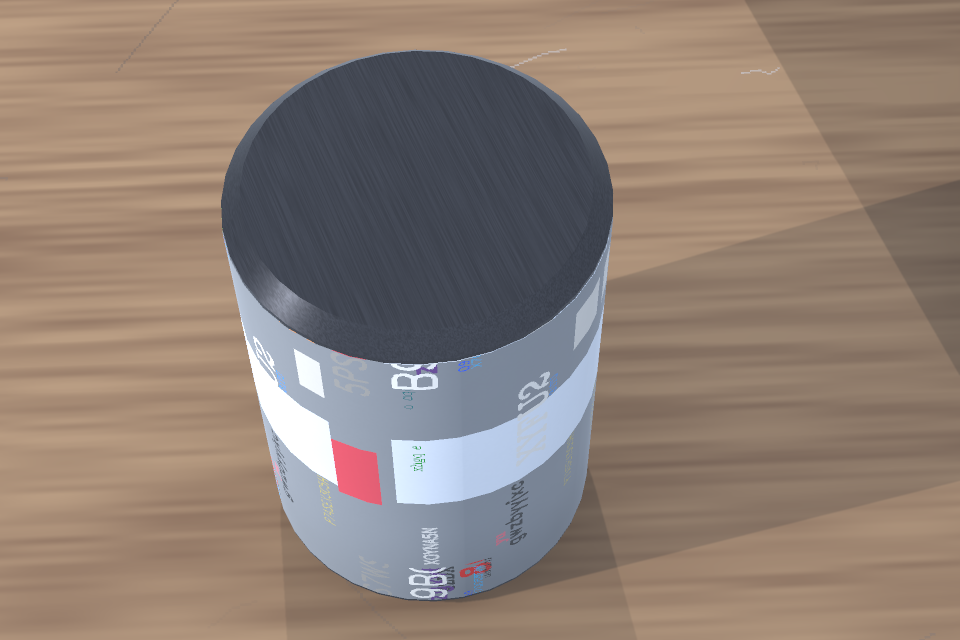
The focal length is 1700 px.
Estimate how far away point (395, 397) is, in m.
0.312
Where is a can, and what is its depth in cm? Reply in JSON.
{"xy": [423, 314], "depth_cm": 30.2}
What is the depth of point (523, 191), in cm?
31.7
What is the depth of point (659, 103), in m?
0.473
